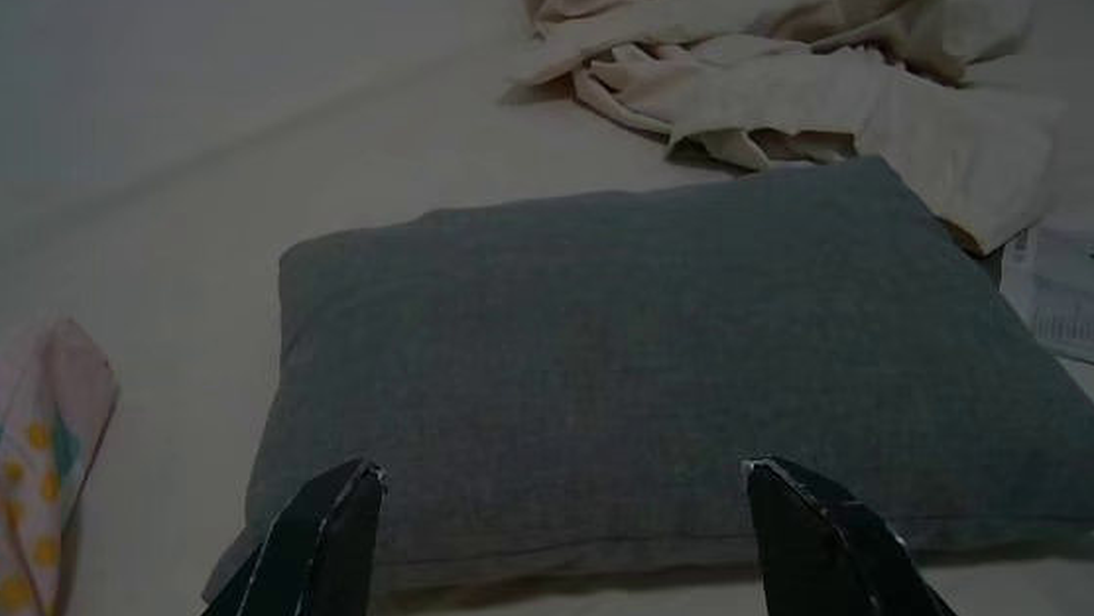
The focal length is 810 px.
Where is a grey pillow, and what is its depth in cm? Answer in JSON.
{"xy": [561, 370], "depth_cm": 34.9}
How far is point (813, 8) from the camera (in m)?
0.732
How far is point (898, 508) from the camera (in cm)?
34.8
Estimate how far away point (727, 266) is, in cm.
39.1
